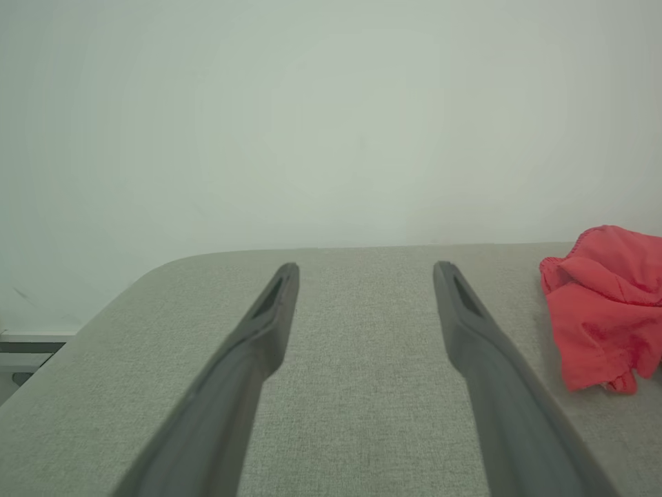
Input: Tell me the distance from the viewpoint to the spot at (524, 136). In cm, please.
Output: The camera sees the spot at (524, 136) at a depth of 59.8 cm.
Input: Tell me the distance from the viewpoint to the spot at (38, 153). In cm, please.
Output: In camera coordinates, the spot at (38, 153) has a depth of 67.7 cm.
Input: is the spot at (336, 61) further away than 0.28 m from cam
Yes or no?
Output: Yes
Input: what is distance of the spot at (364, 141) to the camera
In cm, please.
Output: The z-distance from the camera to the spot at (364, 141) is 62.5 cm.
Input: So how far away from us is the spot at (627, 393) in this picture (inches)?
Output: The spot at (627, 393) has a depth from the camera of 9.1 in.
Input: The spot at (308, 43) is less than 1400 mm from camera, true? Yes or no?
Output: Yes
